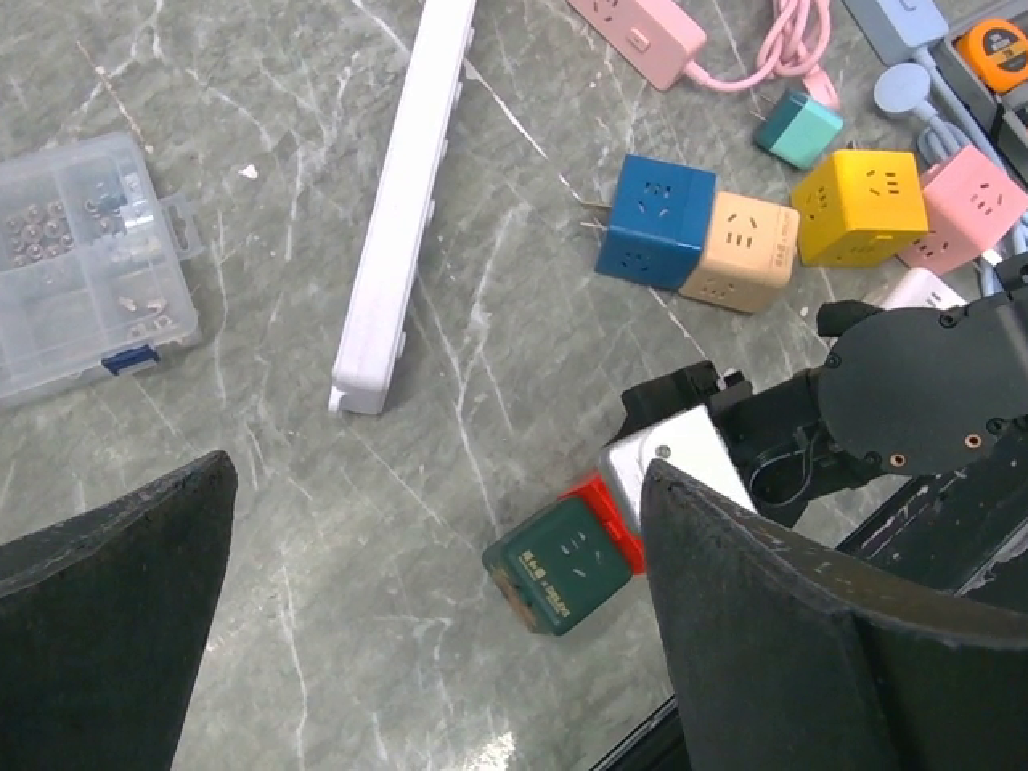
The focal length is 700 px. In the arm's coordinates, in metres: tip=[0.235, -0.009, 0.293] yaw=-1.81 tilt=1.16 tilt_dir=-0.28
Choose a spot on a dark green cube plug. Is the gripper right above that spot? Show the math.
Dark green cube plug: at (554, 562)
Going straight down, the gripper lands at: (411, 544)
Gap right in the image ~ 0.075 m
Gap up in the image ~ -0.012 m
Image right, in the arm's axes = (cos(yaw), sin(yaw)) = (cos(-1.81), sin(-1.81)) = (-0.237, -0.972)
Image up, in the arm's axes = (-sin(yaw), cos(yaw)) = (0.972, -0.237)
Move = gap right * image right + gap up * image up = 0.075 * (-0.237, -0.972) + (-0.012) * (0.972, -0.237) = (-0.029, -0.070) m
New position = tip + move = (0.235, -0.009) + (-0.029, -0.070) = (0.206, -0.079) m
Length of the move = sqrt((-0.029)**2 + (-0.070)**2) = 0.076 m
Lined up (within 0.02 m)? 0.076 >= 0.02, so no
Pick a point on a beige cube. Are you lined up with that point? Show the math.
Beige cube: at (744, 269)
Going straight down, the gripper lands at: (411, 544)
Gap right in the image ~ 0.201 m
Gap up in the image ~ 0.166 m
Image right, in the arm's axes = (cos(yaw), sin(yaw)) = (cos(-1.81), sin(-1.81)) = (-0.237, -0.972)
Image up, in the arm's axes = (-sin(yaw), cos(yaw)) = (0.972, -0.237)
Move = gap right * image right + gap up * image up = 0.201 * (-0.237, -0.972) + 0.166 * (0.972, -0.237) = (0.114, -0.235) m
New position = tip + move = (0.235, -0.009) + (0.114, -0.235) = (0.349, -0.244) m
Length of the move = sqrt(0.114**2 + (-0.235)**2) = 0.261 m
Lined up (within 0.02 m)? 0.261 >= 0.02, so no
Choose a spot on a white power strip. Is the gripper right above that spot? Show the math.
White power strip: at (403, 208)
Going straight down, the gripper lands at: (411, 544)
Gap right in the image ~ -0.011 m
Gap up in the image ~ 0.180 m
Image right, in the arm's axes = (cos(yaw), sin(yaw)) = (cos(-1.81), sin(-1.81)) = (-0.237, -0.972)
Image up, in the arm's axes = (-sin(yaw), cos(yaw)) = (0.972, -0.237)
Move = gap right * image right + gap up * image up = -0.011 * (-0.237, -0.972) + 0.180 * (0.972, -0.237) = (0.178, -0.032) m
New position = tip + move = (0.235, -0.009) + (0.178, -0.032) = (0.413, -0.041) m
Length of the move = sqrt(0.178**2 + (-0.032)**2) = 0.181 m
Lined up (within 0.02 m)? 0.181 >= 0.02, so no
